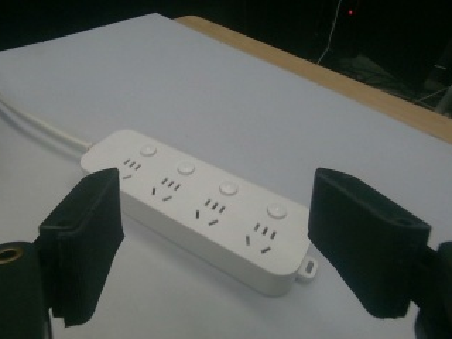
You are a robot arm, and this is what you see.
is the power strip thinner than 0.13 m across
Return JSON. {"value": true}
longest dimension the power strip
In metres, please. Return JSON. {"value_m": 0.21}
